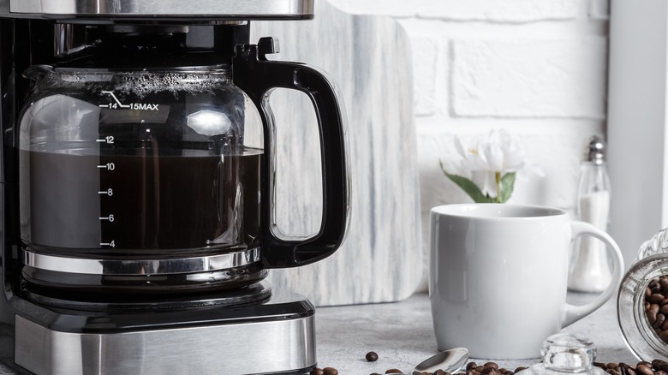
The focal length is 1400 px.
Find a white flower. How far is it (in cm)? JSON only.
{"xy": [492, 159], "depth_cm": 101.8}
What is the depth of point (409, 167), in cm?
102.4
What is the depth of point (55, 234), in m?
0.80
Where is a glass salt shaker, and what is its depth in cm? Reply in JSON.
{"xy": [595, 215], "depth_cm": 105.4}
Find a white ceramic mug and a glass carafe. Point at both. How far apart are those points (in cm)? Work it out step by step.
White ceramic mug: at (504, 277), depth ≈ 84.5 cm
Glass carafe: at (165, 179), depth ≈ 78.8 cm
Gap in the image plane ≈ 20.7 cm
Depth gap = 84.5 - 78.8 = 5.7 cm
Total distance = √(gap in the image plane² + depth gap²) = √(20.7² + 5.7²) = 21.5 cm
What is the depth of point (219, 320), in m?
0.78
